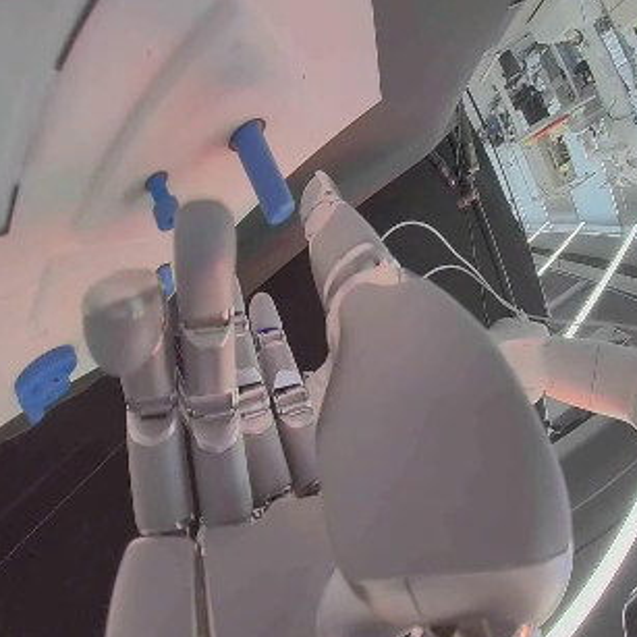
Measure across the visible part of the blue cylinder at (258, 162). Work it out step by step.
True size ≈ 4.7 cm
Edge pixels: (244, 125), (281, 222)
Size in pixels = √((281 − 244)² + (222 − 125)²) = 104 px
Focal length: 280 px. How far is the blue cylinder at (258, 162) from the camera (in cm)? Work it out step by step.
Depth = focal length × true size / size in pixels = 280 × 4.7 / 104 = 12.7 cm
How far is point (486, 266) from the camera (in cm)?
62.8
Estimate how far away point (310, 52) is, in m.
0.112
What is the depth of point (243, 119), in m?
0.123
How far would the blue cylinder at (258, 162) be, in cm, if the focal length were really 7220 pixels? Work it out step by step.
Depth = focal length × true size / size in pixels = 7220 × 4.7 / 104 = 326.3 cm
